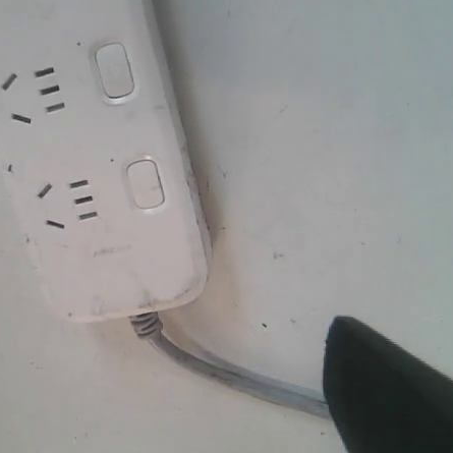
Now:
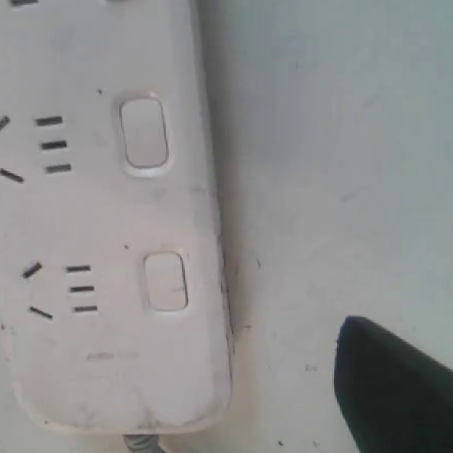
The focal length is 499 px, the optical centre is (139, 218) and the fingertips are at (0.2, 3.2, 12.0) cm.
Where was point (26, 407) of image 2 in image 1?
[53, 304]
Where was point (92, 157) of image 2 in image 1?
[78, 95]
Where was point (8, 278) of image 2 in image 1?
[27, 199]
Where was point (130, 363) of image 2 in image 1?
[127, 254]
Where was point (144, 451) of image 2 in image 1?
[150, 335]
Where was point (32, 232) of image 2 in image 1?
[41, 160]
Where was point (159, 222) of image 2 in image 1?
[134, 137]
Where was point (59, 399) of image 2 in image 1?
[77, 293]
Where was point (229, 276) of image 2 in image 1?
[201, 187]
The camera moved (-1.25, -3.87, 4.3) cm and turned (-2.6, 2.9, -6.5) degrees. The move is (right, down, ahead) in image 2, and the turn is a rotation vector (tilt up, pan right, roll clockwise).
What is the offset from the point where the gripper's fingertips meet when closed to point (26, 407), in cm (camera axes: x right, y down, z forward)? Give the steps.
Same point in image 1: (53, 304)
Lens distortion: small
With the camera's turn undone = (53, 304) rotated by (2.6, -2.9, 6.5) degrees = (19, 270)
Parallax in y = 270 - 407 = -137 px
Pixels from centre = 270 - 218 = 52 px
Depth = (focal length * move down - pixels from centre * move ahead) / parallax = (499 * (-3.87) - 52 * 4.3) / (-137) = (-1931.13 - 223.6) / (-137) = -2154.73 / (-137) = 15.7 cm
Right of the camera = (x - centre x) * depth / focal length = (26 - 139) * 15.7 / 499 = -3.6 cm
Down from the camera = (y - centre y) * depth / focal length = (407 - 218) * 15.7 / 499 = 5.9 cm
From the fingertips = (right, down, depth) - fingertips = (-3.6, 5.9, 15.7) - (0.2, 3.2, 12.0) = (-3.8, 2.7, 3.7) cm
Is that point where the fingertips would close? no
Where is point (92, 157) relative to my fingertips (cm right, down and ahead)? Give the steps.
Same point in image 1: (78, 95)
Lens distortion: small
With the camera's turn undone = (78, 95) rotated by (2.6, -2.9, 6.5) degrees = (67, 62)
Parallax in y = 62 - 157 = -95 px
Pixels from centre = 62 - 218 = -156 px
Depth = (focal length * move down - pixels from centre * move ahead) / parallax = (499 * (-3.87) - (-156) * 4.3) / (-95) = (-1931.13 - (-670.8)) / (-95) = -1260.33 / (-95) = 13.3 cm
Right of the camera = (x - centre x) * depth / focal length = (92 - 139) * 13.3 / 499 = -1.3 cm
Down from the camera = (y - centre y) * depth / focal length = (157 - 218) * 13.3 / 499 = -1.6 cm
From the fingertips = (right, down, depth) - fingertips = (-1.3, -1.6, 13.3) - (0.2, 3.2, 12.0) = (-1.5, -4.8, 1.3) cm
Is that point where the fingertips would close? no
